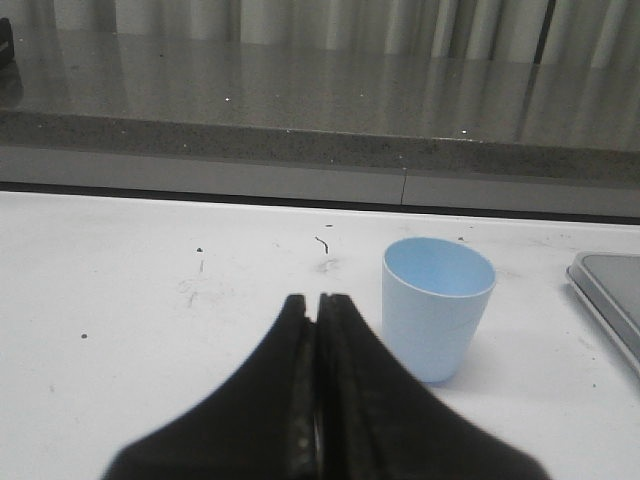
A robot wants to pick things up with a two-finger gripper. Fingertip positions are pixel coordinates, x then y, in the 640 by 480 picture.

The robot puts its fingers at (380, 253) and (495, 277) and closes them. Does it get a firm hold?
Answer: No

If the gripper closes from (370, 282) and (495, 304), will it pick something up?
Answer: Yes

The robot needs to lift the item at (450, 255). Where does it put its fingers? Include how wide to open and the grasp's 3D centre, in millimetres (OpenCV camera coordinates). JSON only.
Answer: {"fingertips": [[368, 284], [499, 316]], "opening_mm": 90, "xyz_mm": [78, 58, 344]}

